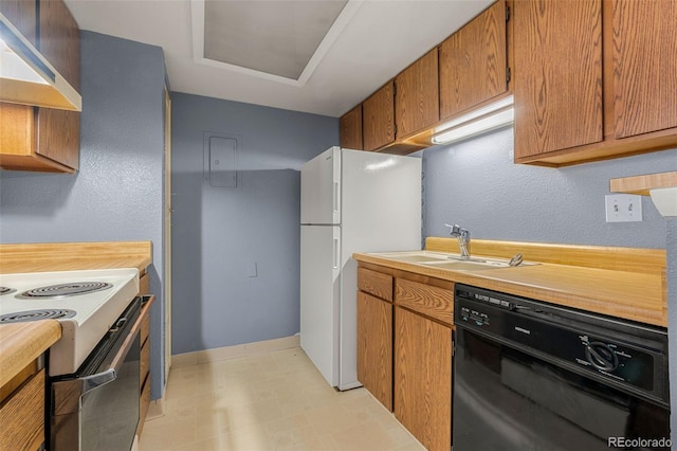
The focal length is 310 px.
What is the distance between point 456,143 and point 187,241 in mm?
2190

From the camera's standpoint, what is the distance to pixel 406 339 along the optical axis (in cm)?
161

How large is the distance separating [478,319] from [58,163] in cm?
204

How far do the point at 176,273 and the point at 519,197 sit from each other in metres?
2.48

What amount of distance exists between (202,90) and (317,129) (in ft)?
3.37

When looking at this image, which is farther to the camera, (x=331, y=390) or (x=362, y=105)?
(x=362, y=105)

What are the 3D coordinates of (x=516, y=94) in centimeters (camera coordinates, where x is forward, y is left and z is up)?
(140, -81, 59)

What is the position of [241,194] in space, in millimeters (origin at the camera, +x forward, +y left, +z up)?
(2660, 835, 269)

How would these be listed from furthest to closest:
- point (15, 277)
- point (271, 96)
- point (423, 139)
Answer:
point (271, 96) → point (423, 139) → point (15, 277)

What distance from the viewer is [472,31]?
157cm

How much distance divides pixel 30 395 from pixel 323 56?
200 centimetres

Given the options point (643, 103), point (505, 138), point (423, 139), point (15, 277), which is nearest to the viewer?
point (643, 103)

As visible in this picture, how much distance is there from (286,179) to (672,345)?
256 centimetres

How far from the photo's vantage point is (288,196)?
9.25 ft

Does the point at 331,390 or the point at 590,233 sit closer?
the point at 590,233

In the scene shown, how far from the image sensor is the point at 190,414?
1.84 metres

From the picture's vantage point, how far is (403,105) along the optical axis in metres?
2.08

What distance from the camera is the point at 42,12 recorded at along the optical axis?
1.31 meters

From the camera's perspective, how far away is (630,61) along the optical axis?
3.43 ft

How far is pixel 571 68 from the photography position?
120 cm

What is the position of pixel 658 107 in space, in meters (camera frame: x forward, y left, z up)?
(0.99, -1.02, 0.38)

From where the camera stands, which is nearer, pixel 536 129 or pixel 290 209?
pixel 536 129

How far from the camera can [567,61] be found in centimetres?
122
